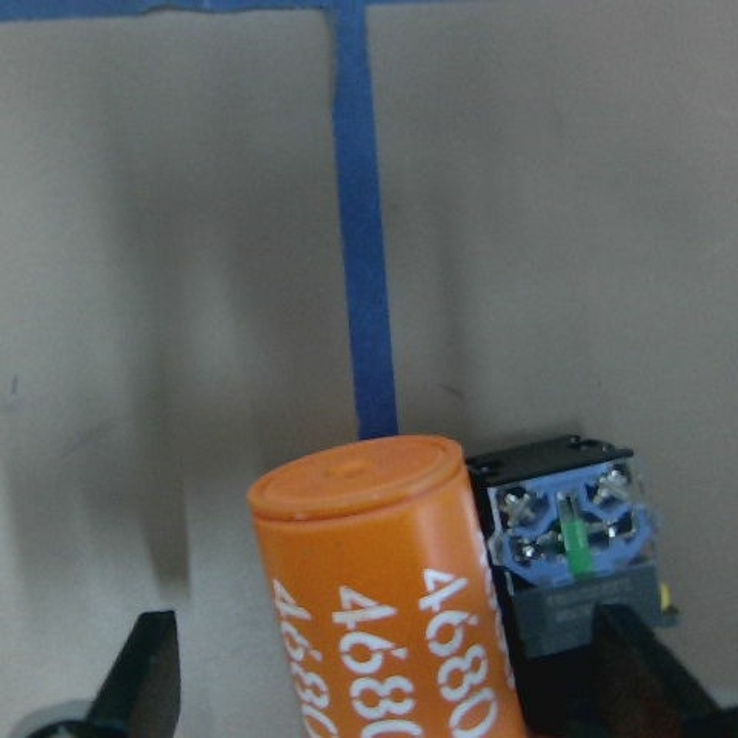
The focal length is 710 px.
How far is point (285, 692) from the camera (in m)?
0.178
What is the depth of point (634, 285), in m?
0.177
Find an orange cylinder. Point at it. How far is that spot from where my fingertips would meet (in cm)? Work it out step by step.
Where the fingertips would meet: at (379, 627), depth ≈ 16.0 cm
Orange cylinder: at (366, 526), depth ≈ 12.8 cm
Ahead = object depth - fingertip depth = 12.8 - 16.0 = -3.2 cm
Right of the fingertips ≈ -0.5 cm
Down from the fingertips ≈ -3.0 cm
Straight-line distance = sqrt(ahead^2 + right^2 + down^2) = sqrt((-3.2)^2 + (-0.5)^2 + (-3.0)^2) = 4.4 cm
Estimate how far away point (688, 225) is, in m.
0.177
